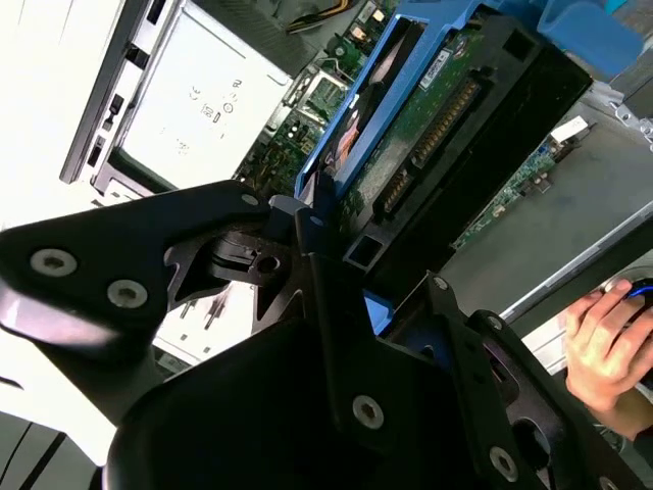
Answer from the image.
Query: Compute the depth of the spot at x=303, y=286 in camera coordinates.
Options: 3.7 in | 7.5 in | 15.0 in
Result: 3.7 in
Query: How far does the spot at x=303, y=286 sit from the spot at x=578, y=270?
Options: 5.3 in | 21.4 in | 10.7 in
Result: 10.7 in
Query: When you look at this photo, can you tell me which of the two, the spot at x=362, y=130 or the spot at x=542, y=37, is positioned farther away from the camera that took it?
Options: the spot at x=542, y=37 | the spot at x=362, y=130
Result: the spot at x=362, y=130
